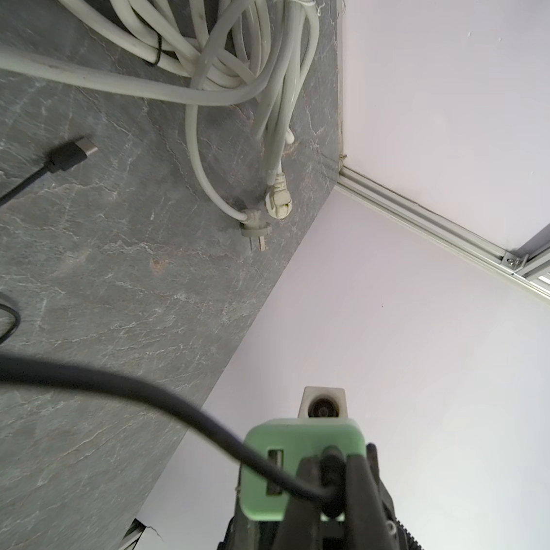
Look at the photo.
how far should the hand go to the side and up or down to be in front of the mint-green cube-shaped wall adapter seen at column 297, row 440
Reply in plain English.
Needs 0.8 cm left and 0.5 cm up to point at the mint-green cube-shaped wall adapter seen at column 297, row 440.

i need the depth for the mint-green cube-shaped wall adapter seen at column 297, row 440
Tell me briefly.
Roughly 9.9 cm.

